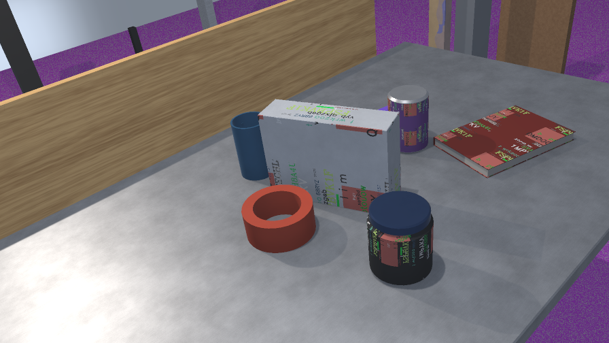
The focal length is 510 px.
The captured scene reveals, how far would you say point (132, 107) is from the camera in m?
1.091

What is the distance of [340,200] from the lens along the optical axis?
832 millimetres

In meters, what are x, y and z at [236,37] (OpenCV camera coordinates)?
(-0.162, -0.319, 1.211)

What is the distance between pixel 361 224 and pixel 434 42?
5.310 ft

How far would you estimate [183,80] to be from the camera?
1153 millimetres

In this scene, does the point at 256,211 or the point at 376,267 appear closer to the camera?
the point at 376,267

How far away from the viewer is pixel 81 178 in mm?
1066

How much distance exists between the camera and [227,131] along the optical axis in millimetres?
1117

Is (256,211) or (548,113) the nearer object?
(256,211)

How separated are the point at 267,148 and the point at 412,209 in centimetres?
29.2

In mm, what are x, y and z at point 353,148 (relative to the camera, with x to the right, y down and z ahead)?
(74, -34, 763)

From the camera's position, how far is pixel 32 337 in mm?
680

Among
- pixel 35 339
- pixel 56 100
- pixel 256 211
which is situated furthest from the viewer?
pixel 56 100

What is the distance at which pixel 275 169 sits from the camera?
33.85 inches

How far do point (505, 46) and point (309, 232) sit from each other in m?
2.034

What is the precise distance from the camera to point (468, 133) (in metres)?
0.957

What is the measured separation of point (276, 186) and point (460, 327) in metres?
0.359
